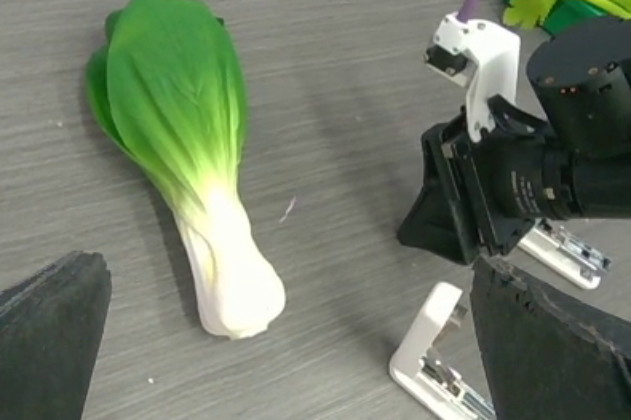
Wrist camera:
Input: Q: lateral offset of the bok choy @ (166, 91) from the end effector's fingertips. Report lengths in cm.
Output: left 8.2 cm
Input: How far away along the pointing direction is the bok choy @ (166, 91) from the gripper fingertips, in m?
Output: 0.228 m
